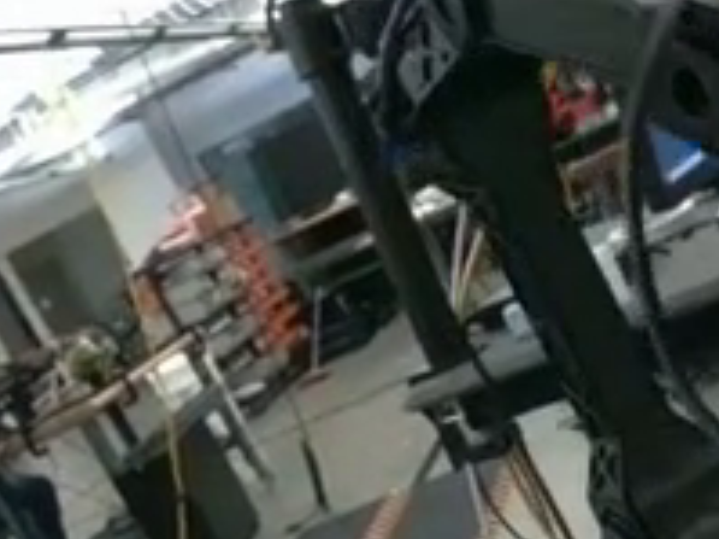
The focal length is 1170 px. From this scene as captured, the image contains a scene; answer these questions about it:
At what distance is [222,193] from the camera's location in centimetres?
529.5

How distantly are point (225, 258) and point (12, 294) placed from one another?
883mm

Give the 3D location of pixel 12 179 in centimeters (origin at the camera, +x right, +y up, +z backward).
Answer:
(-144.1, 36.0, -525.8)

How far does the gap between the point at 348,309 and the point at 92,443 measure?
134.5cm

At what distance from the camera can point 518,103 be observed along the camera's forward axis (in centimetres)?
59.9

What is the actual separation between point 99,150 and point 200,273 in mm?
682

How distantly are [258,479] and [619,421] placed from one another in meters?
4.587

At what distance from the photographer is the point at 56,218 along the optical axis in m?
5.276

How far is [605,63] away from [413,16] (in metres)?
0.148

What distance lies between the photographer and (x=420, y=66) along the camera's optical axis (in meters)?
0.592

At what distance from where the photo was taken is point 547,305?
0.610m

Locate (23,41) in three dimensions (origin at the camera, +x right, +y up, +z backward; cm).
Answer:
(-132.5, 89.2, -506.9)

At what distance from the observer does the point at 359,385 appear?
18.075ft

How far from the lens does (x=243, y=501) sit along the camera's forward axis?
4683mm

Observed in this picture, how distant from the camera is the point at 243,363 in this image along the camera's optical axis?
208.68 inches

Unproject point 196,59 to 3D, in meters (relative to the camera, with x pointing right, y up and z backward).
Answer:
(-0.674, 0.880, -5.320)

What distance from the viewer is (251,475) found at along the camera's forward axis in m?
5.031

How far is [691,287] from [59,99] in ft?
15.079
